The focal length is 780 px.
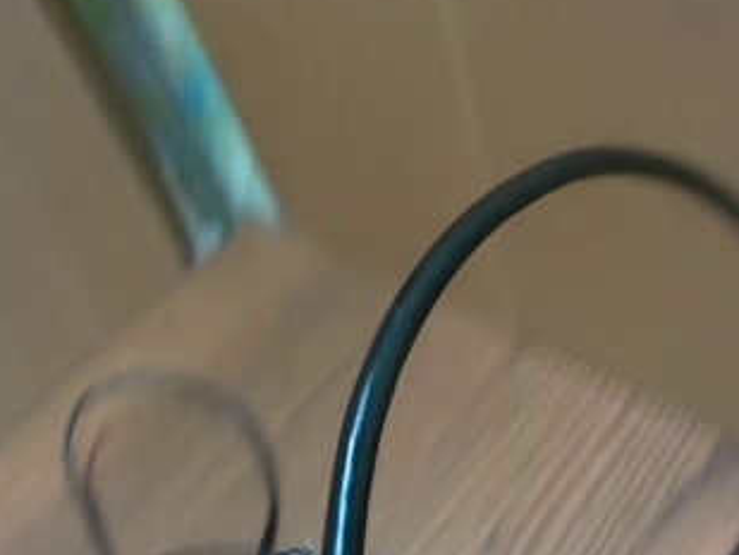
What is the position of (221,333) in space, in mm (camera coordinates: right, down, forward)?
(-105, 40, 544)

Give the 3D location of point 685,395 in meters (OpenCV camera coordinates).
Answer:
(0.163, 0.062, 0.402)

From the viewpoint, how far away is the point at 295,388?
49.2cm

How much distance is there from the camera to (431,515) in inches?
16.11

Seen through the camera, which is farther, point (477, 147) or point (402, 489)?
point (402, 489)

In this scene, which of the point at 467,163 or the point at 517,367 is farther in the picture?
the point at 517,367

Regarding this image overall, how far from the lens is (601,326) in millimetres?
413

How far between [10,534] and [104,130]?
26.3cm

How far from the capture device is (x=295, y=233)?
591mm

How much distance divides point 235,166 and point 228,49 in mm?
120

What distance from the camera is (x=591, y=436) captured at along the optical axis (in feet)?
1.372

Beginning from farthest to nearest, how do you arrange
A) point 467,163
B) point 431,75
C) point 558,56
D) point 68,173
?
point 68,173 → point 467,163 → point 431,75 → point 558,56

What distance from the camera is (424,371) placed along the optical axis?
0.477 meters

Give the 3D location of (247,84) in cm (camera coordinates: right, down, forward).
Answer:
(-7.8, -12.2, 49.7)

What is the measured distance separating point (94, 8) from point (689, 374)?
0.403 meters

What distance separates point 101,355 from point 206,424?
11.9cm

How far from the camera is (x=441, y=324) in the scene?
50.0 centimetres

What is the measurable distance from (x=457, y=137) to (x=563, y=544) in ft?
0.685

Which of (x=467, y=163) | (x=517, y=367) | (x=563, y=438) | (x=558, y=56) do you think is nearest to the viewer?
(x=558, y=56)

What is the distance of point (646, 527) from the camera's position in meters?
0.378

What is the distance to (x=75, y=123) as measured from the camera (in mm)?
491

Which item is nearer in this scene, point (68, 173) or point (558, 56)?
point (558, 56)

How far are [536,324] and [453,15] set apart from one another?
0.627 feet
